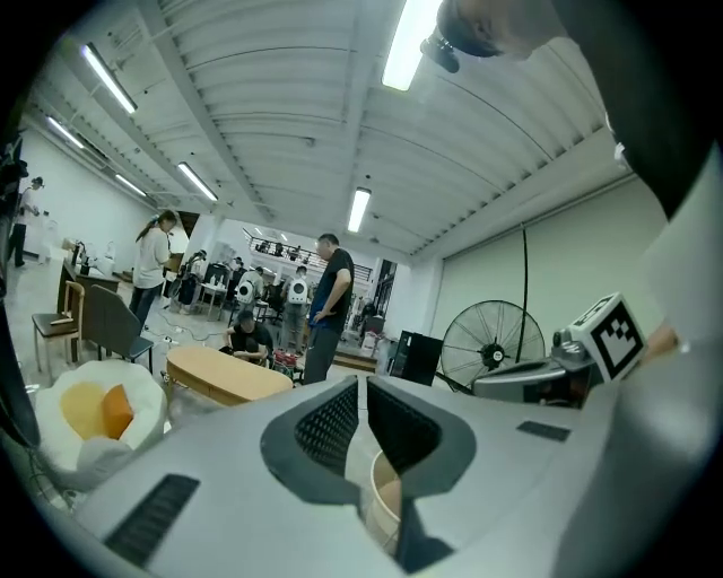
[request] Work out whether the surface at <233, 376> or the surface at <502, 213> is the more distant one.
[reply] the surface at <502, 213>
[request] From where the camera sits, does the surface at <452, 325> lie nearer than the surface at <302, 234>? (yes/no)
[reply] yes
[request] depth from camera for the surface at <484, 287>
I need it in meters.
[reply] 2.09 metres
